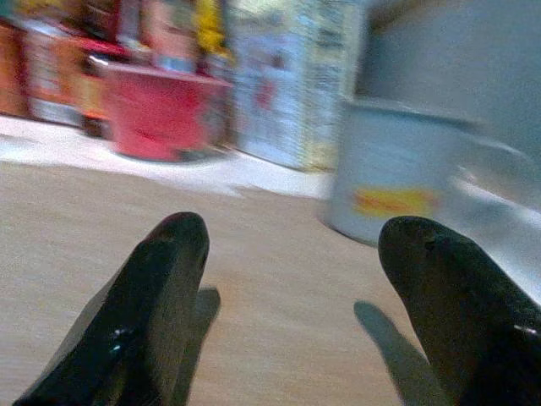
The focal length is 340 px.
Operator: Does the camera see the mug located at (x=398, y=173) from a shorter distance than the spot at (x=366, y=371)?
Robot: No.
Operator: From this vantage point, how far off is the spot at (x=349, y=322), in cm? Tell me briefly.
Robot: The estimated depth of the spot at (x=349, y=322) from the camera is 13.3 centimeters.
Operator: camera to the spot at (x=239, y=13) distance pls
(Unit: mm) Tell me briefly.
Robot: Measured from the camera, the spot at (x=239, y=13) is 398 millimeters away.
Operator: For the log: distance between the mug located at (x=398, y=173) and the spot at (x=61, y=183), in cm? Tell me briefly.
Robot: The estimated distance from the spot at (x=61, y=183) to the mug located at (x=398, y=173) is 22.0 centimeters.
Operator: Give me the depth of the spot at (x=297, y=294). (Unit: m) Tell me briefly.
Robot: The spot at (x=297, y=294) has a depth from the camera of 0.146 meters.
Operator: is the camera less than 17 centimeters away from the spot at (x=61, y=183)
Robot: No.
